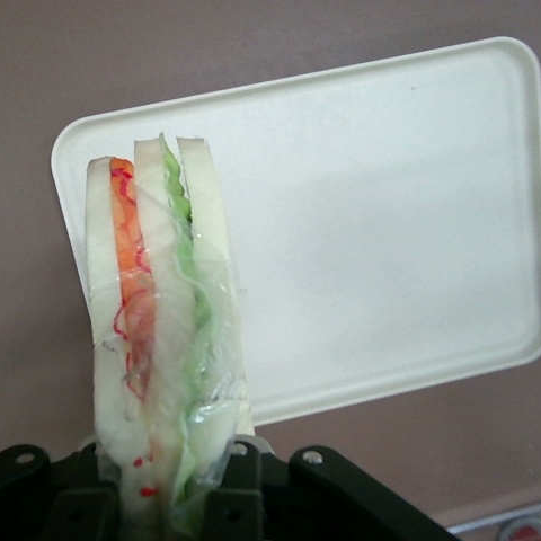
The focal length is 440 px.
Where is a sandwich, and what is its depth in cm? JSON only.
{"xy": [157, 328], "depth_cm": 12.5}
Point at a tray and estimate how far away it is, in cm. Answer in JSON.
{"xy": [382, 237], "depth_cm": 35.5}
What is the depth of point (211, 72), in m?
0.328
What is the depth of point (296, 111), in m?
0.335
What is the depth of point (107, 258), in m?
0.135
